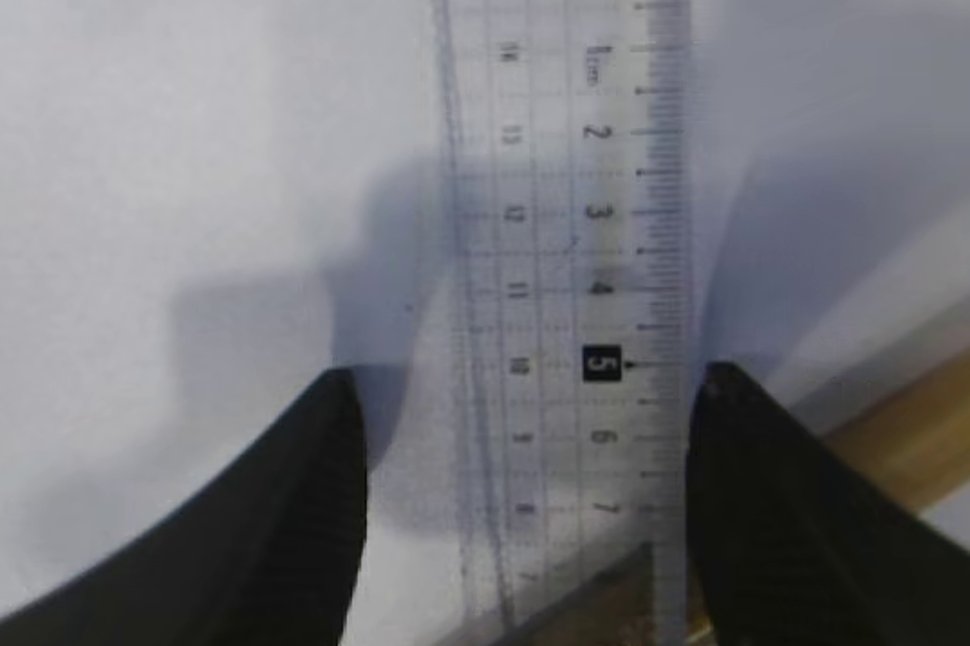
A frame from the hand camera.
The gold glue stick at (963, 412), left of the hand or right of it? right
